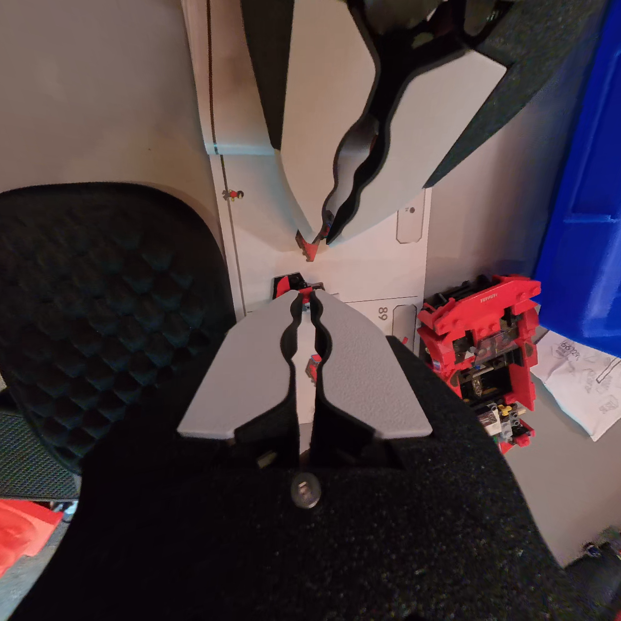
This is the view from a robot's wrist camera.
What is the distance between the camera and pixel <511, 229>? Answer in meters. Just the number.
0.173

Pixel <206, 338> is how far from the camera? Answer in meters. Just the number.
0.150

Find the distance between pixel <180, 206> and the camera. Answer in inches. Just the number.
5.5

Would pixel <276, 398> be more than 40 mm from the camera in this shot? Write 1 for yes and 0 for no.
1

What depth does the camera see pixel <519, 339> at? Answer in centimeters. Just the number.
17.3

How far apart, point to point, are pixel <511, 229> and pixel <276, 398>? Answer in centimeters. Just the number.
19.1

